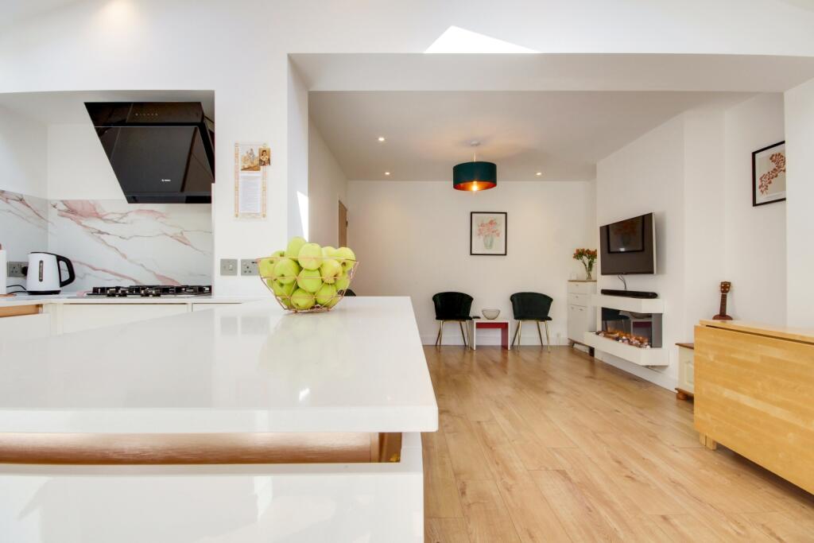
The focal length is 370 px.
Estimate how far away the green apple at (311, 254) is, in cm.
95.7
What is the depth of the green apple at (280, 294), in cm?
99.8
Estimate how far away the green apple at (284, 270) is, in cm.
96.6
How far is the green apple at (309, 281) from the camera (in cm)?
97.4
